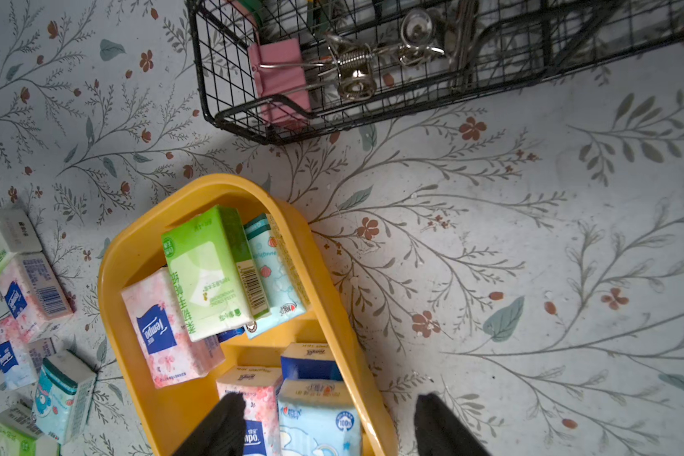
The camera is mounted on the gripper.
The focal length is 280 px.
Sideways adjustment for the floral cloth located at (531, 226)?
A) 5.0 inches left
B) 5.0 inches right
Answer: B)
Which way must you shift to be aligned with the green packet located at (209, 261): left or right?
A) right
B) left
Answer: B)
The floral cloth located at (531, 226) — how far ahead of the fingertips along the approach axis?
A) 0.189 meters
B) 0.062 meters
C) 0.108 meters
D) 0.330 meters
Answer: C)
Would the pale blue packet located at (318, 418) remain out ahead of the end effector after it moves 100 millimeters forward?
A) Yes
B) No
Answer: B)
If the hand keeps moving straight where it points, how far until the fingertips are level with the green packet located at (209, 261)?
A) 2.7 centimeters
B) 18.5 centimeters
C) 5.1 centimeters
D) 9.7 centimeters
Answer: D)
